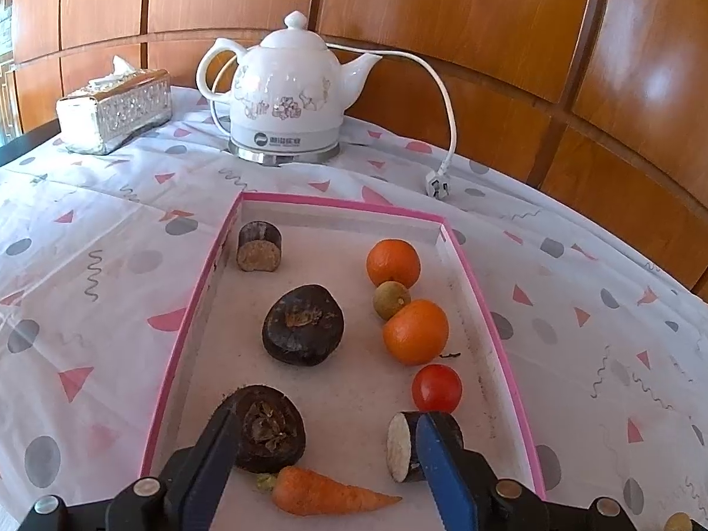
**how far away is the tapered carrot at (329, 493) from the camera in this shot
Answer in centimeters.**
14.7 centimeters

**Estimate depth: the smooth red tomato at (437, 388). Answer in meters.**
0.189 meters

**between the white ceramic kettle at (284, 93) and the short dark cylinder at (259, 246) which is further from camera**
the white ceramic kettle

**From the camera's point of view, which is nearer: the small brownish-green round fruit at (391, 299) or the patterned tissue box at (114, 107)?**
the small brownish-green round fruit

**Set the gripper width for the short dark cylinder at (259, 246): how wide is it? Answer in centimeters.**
3.1 centimeters

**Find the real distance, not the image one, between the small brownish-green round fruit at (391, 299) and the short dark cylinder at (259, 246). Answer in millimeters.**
99 millimeters

